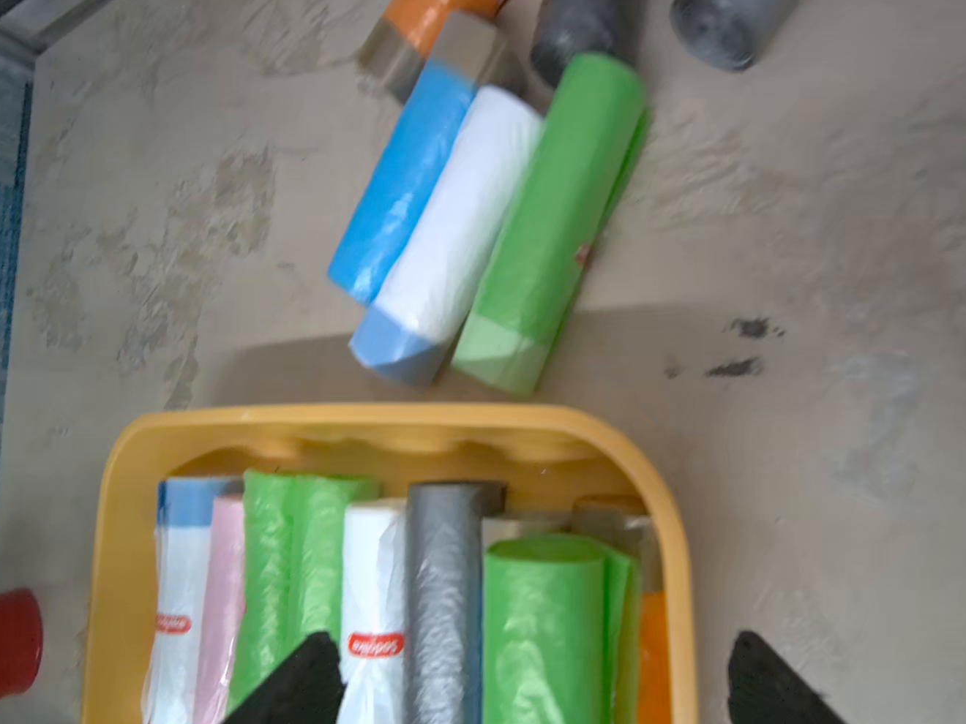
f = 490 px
Q: If the blue roll at (431, 121) were slid right in the camera's view with the gripper held still, would the two get closer?
[A] yes [B] no
A: A
Q: If I draw an arrow from the gripper to the white roll at (421, 307), does it point left or right?
[A] left [B] right
A: A
Q: Suppose the green roll at (596, 121) is to be moved into the white roll at (421, 307)'s column of the photo. Is the needed shift toward the right?
[A] yes [B] no
A: B
Q: For someone standing across from the camera and looking straight back at it, is the green roll at (596, 121) to the left or right of the blue roll at (431, 121)?
[A] right [B] left
A: B
